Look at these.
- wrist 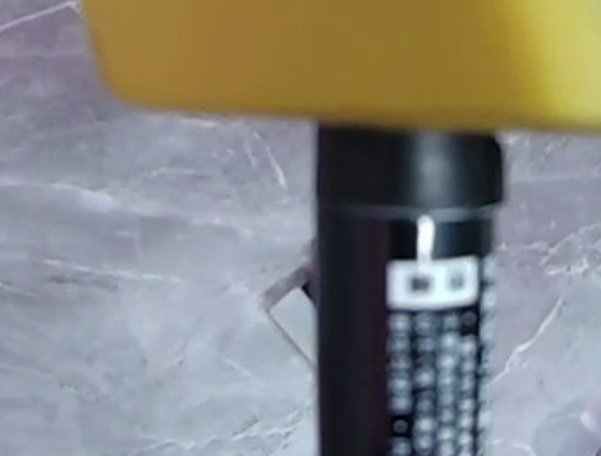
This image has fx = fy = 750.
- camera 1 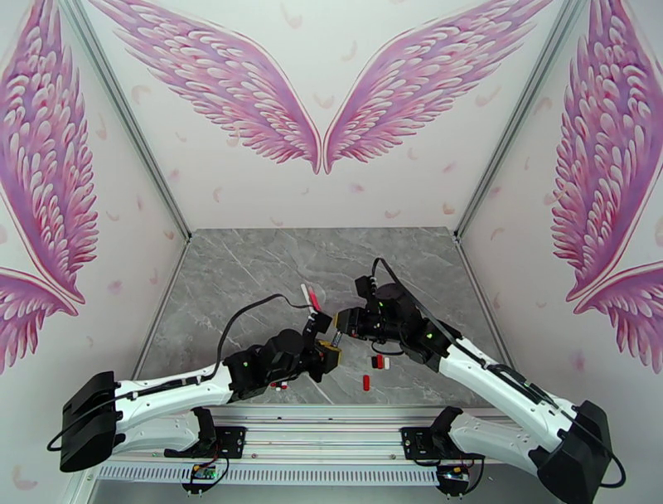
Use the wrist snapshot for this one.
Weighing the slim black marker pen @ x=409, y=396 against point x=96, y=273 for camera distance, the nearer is the slim black marker pen @ x=409, y=396.
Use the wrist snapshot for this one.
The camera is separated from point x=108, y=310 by 0.264 m.
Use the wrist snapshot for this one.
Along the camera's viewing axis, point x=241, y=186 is 0.308 m out.
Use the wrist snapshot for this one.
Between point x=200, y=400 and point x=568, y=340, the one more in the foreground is point x=200, y=400.
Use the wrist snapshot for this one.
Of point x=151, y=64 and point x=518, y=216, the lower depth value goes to point x=151, y=64.
